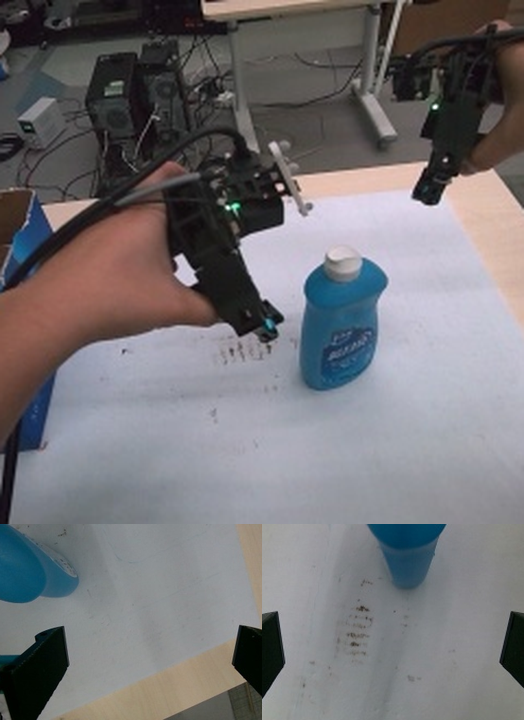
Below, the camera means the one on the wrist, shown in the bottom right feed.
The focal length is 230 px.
**Question:** Tell me the distance from the viewpoint to point (x=420, y=702).
Options: 179 mm | 71 mm | 285 mm | 113 mm
**Answer:** 285 mm

**Question:** How far away from the viewer does point (x=495, y=628) sit?
Options: 481 mm | 280 mm
**Answer:** 280 mm

**Question:** Not the pixel distance, the real one: how far is point (x=447, y=649) from point (x=420, y=702)?
Options: 40 mm | 13 mm | 72 mm | 22 mm
**Answer:** 72 mm

